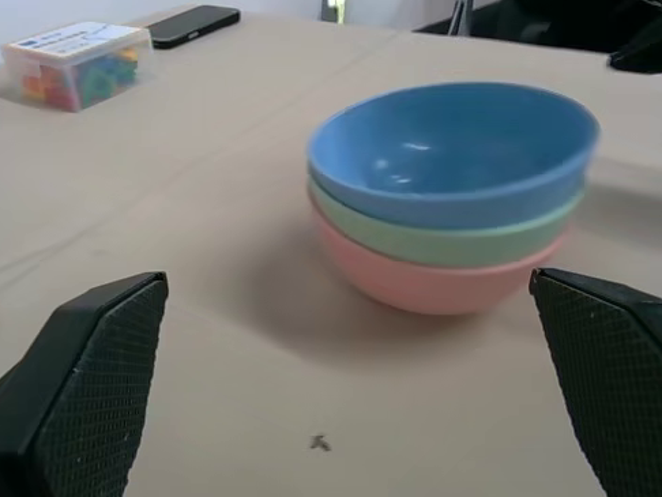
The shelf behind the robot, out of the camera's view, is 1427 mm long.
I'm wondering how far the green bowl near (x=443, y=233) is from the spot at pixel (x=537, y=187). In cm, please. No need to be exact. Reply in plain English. Best guess: 4 cm.
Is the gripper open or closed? It is open.
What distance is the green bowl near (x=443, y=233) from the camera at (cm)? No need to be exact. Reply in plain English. I'd estimate 23 cm.
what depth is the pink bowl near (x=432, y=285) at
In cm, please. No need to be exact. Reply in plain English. That's 25 cm.
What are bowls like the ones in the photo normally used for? They are normally used for holding or serving food.
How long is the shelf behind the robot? The shelf behind the robot is 1427 mm long.
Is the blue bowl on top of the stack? Yes, the blue bowl is on top of the stack.
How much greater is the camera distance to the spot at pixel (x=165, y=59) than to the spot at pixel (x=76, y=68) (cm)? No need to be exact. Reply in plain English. I'd say 15 cm.
